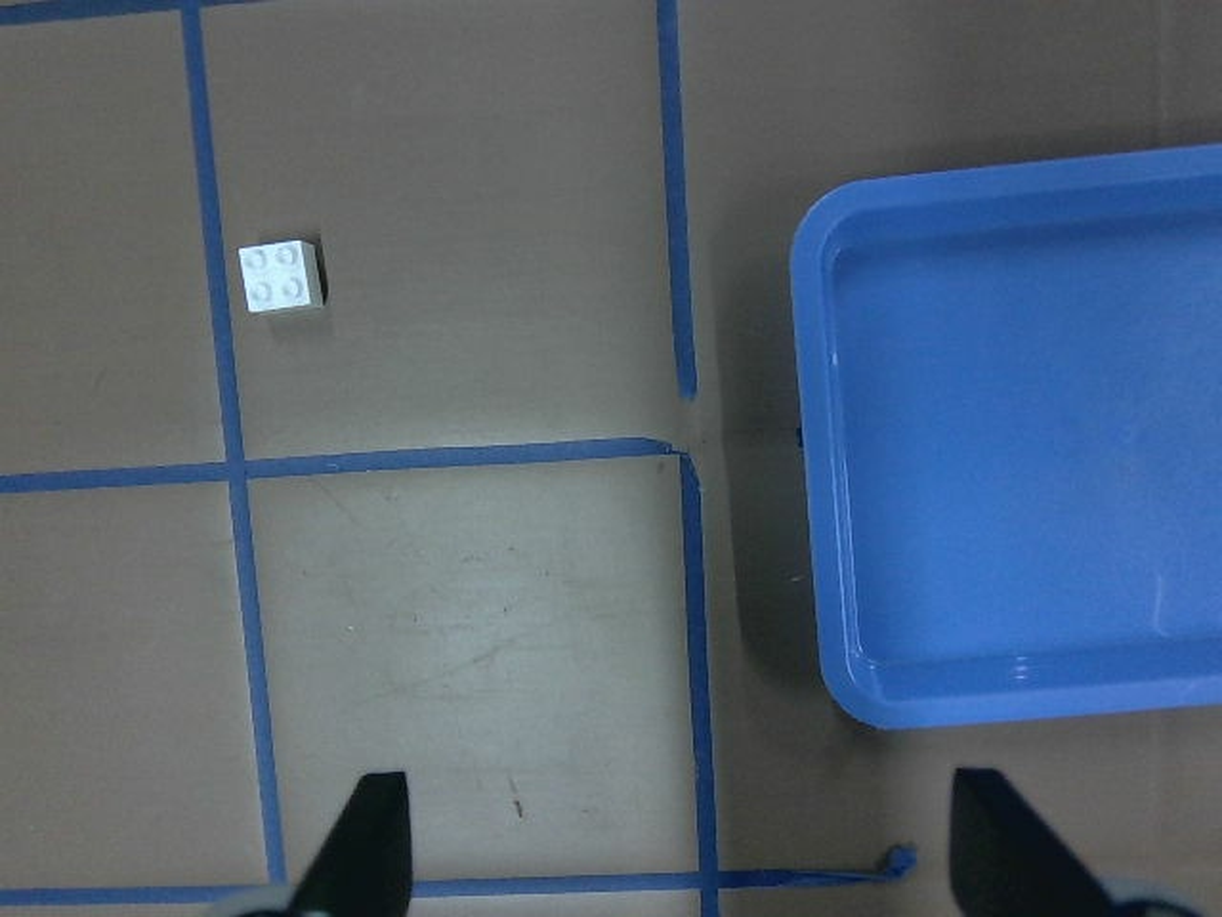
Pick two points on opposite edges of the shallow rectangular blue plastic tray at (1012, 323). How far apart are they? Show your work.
Real size ≈ 26.5 cm
Edges: (1003, 167), (1042, 717)
Apparent size = √((1042 − 1003)² + (717 − 167)²) = 551 px
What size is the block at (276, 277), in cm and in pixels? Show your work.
Real size ≈ 3.7 cm
Edges: (242, 282), (318, 271)
Apparent size = √((318 − 242)² + (282 − 271)²) = 77 px
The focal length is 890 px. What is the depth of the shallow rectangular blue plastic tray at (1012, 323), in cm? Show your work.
Depth = focal length × real size / apparent size = 890 × 26.5 / 551 = 42.8 cm
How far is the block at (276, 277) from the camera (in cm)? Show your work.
Depth = focal length × real size / apparent size = 890 × 3.7 / 77 = 42.8 cm
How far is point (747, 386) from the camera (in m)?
0.456
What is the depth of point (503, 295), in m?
0.457
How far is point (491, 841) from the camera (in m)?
0.489
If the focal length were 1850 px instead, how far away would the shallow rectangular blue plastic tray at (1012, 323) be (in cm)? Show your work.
Depth = focal length × real size / apparent size = 1850 × 26.5 / 551 = 89.0 cm
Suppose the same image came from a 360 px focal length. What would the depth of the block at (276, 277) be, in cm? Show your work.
Depth = focal length × real size / apparent size = 360 × 3.7 / 77 = 17.3 cm
